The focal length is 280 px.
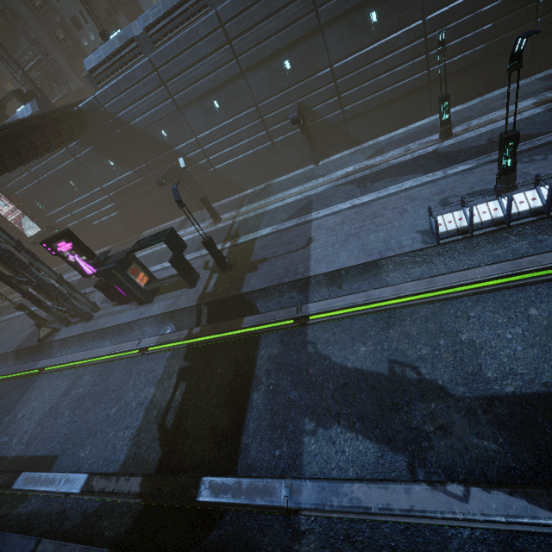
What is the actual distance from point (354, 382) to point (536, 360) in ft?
17.5

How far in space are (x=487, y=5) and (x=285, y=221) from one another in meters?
17.7

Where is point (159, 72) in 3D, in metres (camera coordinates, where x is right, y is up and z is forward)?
(-8.76, 15.40, 20.84)

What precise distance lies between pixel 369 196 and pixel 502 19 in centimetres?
1388

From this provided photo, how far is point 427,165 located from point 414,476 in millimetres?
15627

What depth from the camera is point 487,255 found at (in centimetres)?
1088

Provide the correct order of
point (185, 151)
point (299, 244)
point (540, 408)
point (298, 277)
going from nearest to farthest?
1. point (540, 408)
2. point (298, 277)
3. point (299, 244)
4. point (185, 151)

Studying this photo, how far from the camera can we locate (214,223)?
939 inches

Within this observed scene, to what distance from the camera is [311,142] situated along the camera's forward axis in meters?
22.7

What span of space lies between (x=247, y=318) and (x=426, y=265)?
27.6 feet

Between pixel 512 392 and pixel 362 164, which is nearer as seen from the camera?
pixel 512 392

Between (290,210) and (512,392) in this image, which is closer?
(512,392)

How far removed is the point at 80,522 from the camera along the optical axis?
10039mm

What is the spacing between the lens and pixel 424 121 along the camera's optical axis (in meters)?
20.8

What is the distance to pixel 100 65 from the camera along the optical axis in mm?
21469

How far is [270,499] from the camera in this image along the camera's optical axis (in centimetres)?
771

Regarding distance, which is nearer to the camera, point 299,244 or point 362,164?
point 299,244

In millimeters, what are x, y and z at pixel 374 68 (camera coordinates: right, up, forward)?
(6888, 14468, 19250)

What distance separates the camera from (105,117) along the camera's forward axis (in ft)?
77.0

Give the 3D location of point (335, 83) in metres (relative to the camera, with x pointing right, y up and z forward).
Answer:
(4.43, 14.25, 20.41)

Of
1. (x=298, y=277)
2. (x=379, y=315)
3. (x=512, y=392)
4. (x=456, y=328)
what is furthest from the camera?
(x=298, y=277)

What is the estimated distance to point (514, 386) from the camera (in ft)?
25.7

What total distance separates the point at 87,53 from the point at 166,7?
21.6 metres
